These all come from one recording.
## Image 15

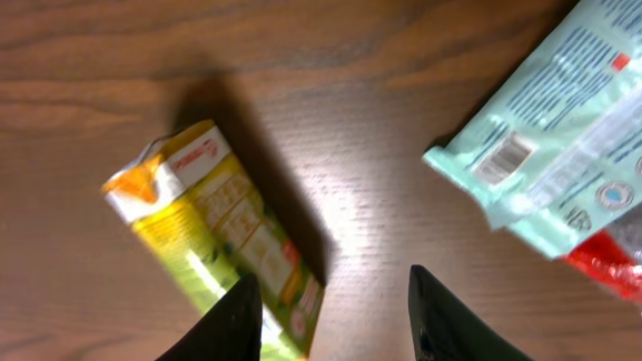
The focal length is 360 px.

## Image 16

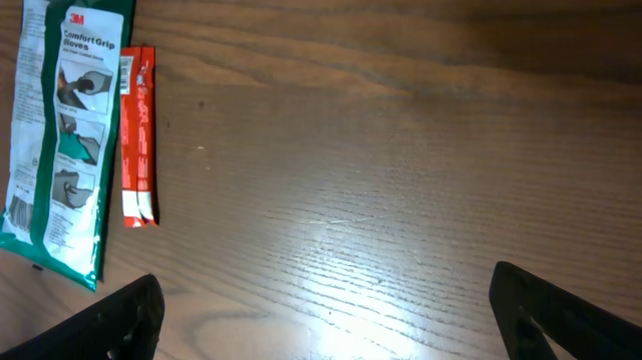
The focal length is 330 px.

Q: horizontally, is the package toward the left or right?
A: left
